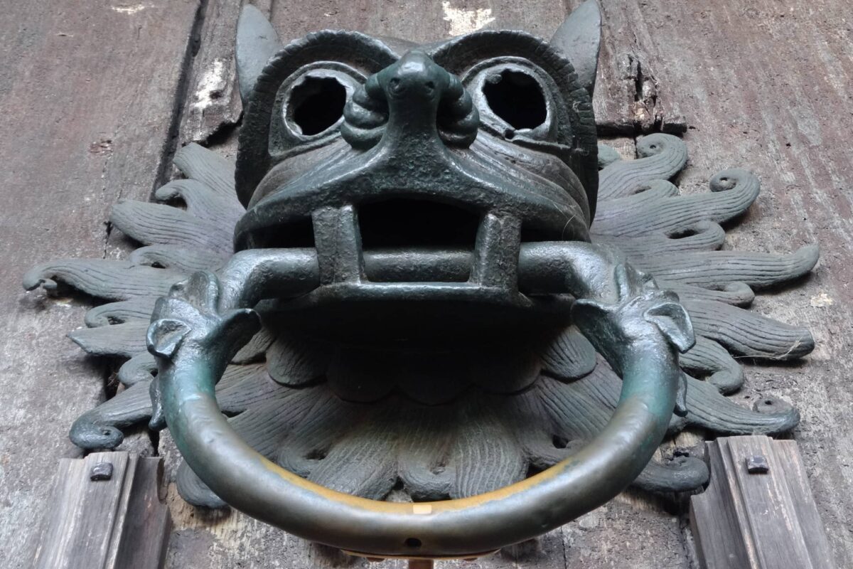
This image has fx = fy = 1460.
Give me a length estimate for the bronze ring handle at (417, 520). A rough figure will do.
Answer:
~27 centimetres.
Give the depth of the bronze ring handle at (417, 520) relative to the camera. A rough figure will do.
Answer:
~78 centimetres.
